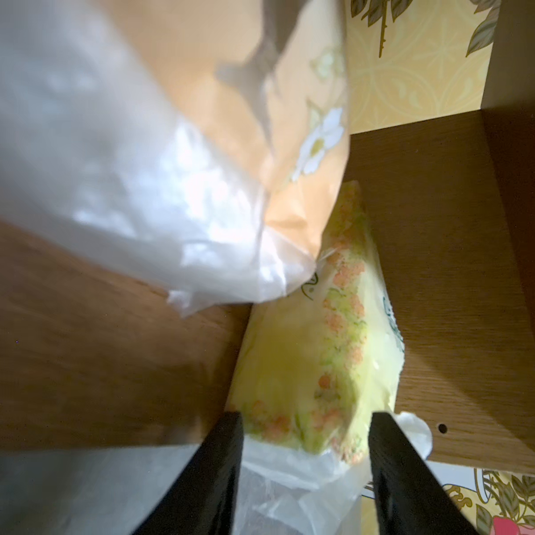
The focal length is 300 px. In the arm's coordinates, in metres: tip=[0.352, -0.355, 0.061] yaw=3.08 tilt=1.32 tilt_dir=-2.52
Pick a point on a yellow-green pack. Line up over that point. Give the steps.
Yellow-green pack: pixel (311, 370)
Spot straight below the gripper: (301, 428)
Gap right in the picture ~ 0.005 m
Gap up in the picture ~ 0.015 m
Picture right, in the arm's axes = (cos(yaw), sin(yaw)) = (cos(3.08), sin(3.08)) = (-0.998, 0.062)
Picture up, in the arm's axes = (-sin(yaw), cos(yaw)) = (-0.062, -0.998)
Move = gap right * picture right + gap up * picture up = 0.005 * (-0.998, 0.062) + 0.015 * (-0.062, -0.998) = (-0.006, -0.015) m
New position = tip + move = (0.352, -0.355) + (-0.006, -0.015) = (0.346, -0.370) m
Distance to move = sqrt((-0.006)**2 + (-0.015)**2) = 0.016 m
Already lined up (within 0.02 m)? 0.016 < 0.02, so yes
